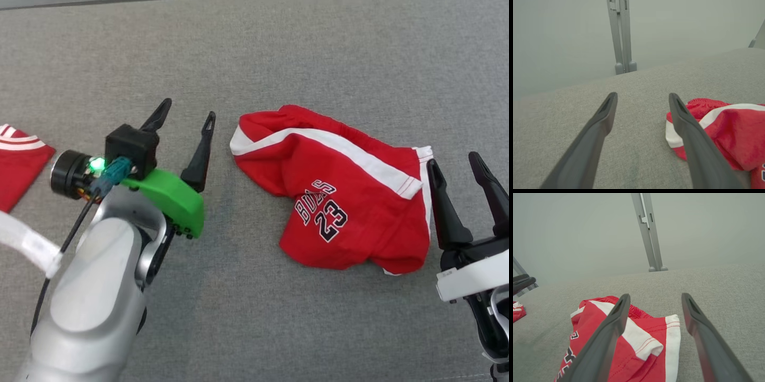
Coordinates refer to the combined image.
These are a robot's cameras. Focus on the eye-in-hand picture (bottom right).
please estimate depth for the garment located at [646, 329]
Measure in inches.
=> 6.6
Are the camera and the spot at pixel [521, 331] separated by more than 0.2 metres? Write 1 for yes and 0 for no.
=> 1
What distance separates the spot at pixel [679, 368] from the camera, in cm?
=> 16.2
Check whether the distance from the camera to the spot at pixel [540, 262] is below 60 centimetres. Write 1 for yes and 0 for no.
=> 0
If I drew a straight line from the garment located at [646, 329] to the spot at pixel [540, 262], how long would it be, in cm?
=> 108.0
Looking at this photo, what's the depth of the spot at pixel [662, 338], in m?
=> 0.154
